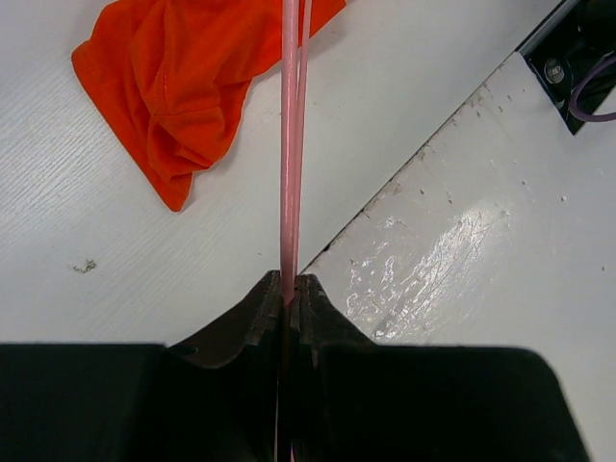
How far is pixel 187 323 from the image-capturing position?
1.119ft

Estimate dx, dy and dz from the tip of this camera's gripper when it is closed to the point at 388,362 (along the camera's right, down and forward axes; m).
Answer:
(0.013, -0.006, -0.117)

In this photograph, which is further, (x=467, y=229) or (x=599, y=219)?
(x=599, y=219)

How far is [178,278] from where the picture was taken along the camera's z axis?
336mm

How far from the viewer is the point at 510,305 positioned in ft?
1.436

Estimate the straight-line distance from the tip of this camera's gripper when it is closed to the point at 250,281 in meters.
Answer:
0.211

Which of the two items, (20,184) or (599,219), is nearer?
(20,184)

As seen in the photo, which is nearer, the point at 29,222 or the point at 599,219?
the point at 29,222

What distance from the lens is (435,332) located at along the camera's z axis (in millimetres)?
413

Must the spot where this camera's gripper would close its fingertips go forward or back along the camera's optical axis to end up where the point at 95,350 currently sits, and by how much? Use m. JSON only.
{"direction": "back", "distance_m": 0.116}

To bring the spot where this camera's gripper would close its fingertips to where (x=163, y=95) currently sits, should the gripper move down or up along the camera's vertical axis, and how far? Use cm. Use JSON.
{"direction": "up", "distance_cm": 11.6}

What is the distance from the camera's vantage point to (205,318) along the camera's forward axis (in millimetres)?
345

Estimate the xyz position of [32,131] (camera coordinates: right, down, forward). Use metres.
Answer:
(-0.218, -0.084, 0.298)

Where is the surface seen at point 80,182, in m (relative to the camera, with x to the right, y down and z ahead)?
(-0.185, -0.045, 0.309)

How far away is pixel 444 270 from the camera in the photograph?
0.410 metres

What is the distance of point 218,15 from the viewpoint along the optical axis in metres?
0.289

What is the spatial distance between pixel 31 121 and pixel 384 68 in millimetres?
318

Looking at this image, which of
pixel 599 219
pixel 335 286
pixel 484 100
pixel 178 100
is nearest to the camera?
pixel 178 100

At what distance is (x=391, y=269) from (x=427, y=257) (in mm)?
45

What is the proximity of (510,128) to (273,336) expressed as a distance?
1.439ft

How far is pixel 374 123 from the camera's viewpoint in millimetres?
376

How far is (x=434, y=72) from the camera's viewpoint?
0.390 meters

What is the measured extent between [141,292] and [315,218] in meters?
0.171

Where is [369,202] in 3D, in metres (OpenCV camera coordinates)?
(0.066, -0.035, 0.382)

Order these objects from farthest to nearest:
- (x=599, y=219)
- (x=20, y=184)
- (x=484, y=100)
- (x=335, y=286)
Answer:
(x=599, y=219) → (x=484, y=100) → (x=335, y=286) → (x=20, y=184)

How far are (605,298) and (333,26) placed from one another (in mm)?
474

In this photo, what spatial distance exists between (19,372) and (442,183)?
413mm
